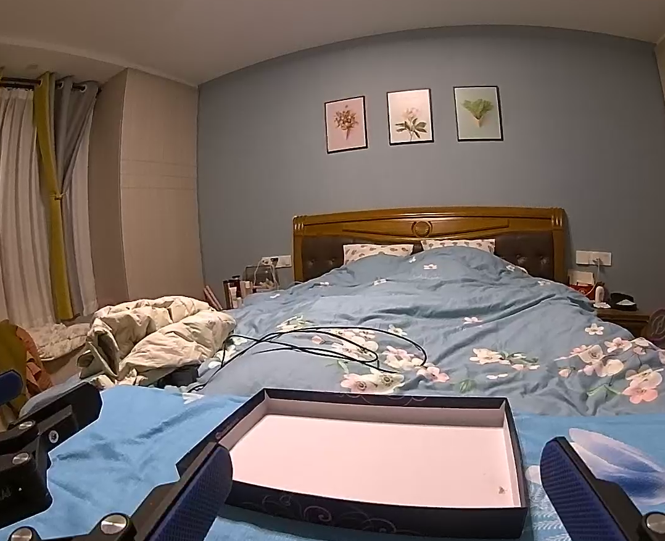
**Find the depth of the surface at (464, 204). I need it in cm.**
234.5cm

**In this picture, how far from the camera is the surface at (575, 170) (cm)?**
203.4cm

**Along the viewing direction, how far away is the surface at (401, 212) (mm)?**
2447mm

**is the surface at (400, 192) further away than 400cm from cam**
No

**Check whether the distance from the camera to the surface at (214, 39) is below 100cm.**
No

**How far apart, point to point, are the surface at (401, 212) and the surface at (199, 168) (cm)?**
181.9cm

